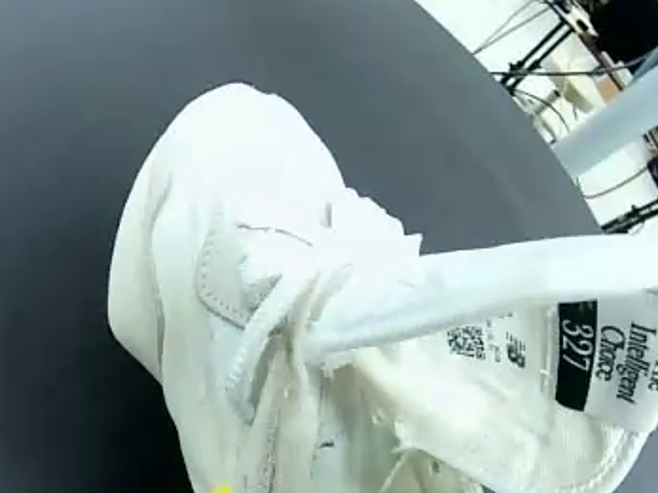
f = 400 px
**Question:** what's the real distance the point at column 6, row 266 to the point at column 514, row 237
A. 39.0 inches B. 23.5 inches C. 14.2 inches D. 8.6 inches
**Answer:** C. 14.2 inches

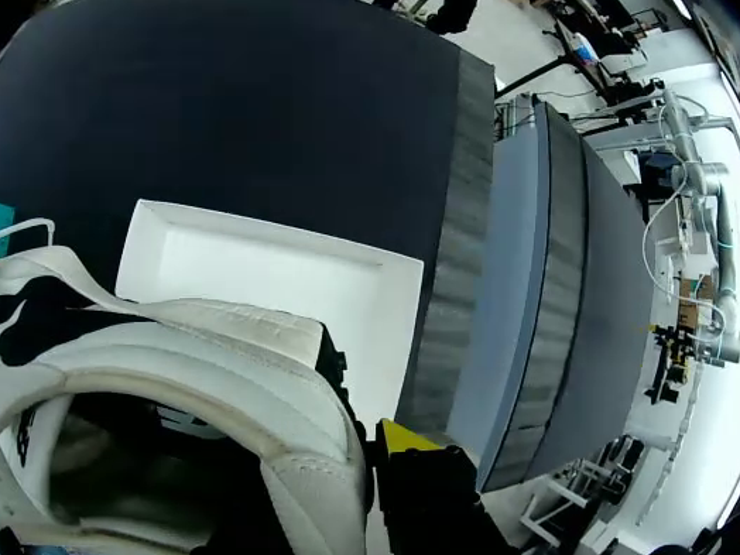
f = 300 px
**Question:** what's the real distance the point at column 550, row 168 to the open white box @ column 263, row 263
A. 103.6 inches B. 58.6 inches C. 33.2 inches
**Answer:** C. 33.2 inches

